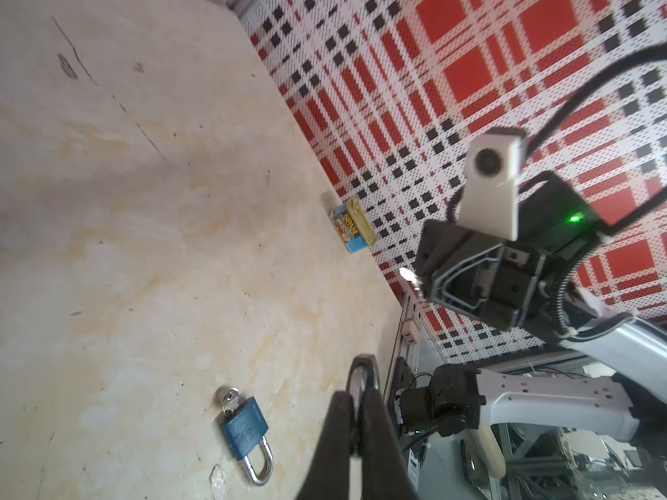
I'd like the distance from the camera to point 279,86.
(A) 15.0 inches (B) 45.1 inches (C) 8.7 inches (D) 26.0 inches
D
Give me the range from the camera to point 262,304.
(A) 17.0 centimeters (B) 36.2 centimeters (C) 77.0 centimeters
B
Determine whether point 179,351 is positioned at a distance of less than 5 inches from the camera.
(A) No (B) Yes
A
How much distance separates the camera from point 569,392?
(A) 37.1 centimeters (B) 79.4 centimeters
A
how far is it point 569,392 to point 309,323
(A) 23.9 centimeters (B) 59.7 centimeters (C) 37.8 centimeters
C
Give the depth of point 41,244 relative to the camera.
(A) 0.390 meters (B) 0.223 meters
B
